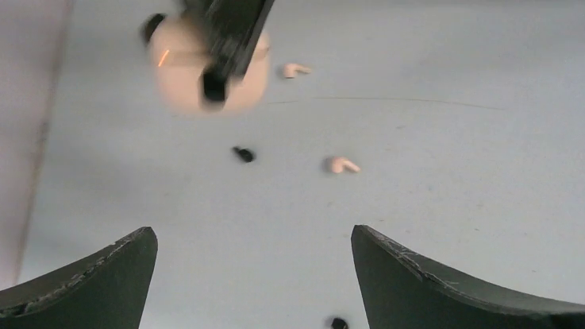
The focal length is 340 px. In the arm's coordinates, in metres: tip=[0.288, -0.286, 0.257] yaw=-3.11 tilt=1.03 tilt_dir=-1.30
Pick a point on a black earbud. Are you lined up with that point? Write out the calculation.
Black earbud: at (339, 325)
Spot straight below the gripper: (337, 231)
Gap right in the image ≈ -0.001 m
Gap up in the image ≈ -0.098 m
Image right, in the arm's axes = (cos(yaw), sin(yaw)) = (cos(-3.11), sin(-3.11)) = (-1.000, -0.032)
Image up, in the arm's axes = (-sin(yaw), cos(yaw)) = (0.032, -1.000)
Move = gap right · image right + gap up · image up = -0.001 · (-1.000, -0.032) + (-0.098) · (0.032, -1.000) = (-0.002, 0.098) m
Goal = tip + move = (0.288, -0.286) + (-0.002, 0.098) = (0.286, -0.188) m
Distance to move = √((-0.002)² + 0.098²) = 0.098 m
Lined up (within 0.02 m)? 0.098 ≥ 0.02, so no
